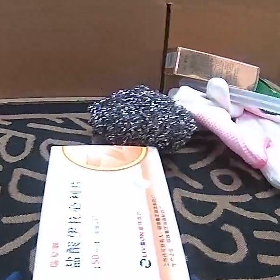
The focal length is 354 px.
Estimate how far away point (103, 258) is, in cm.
14.1
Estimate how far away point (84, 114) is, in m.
0.293
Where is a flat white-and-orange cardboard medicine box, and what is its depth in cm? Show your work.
Position in the image: (109, 235)
Edge pixels: (37, 238), (180, 236)
Size in the image = sqrt((180 - 37)^2 + (238 - 236)^2) = 143 px
True size ≈ 6.1 cm
Distance from the camera = focal length * true size / size in the image = 354 * 6.1 / 143 = 15.1 cm
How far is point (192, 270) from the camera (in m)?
0.170
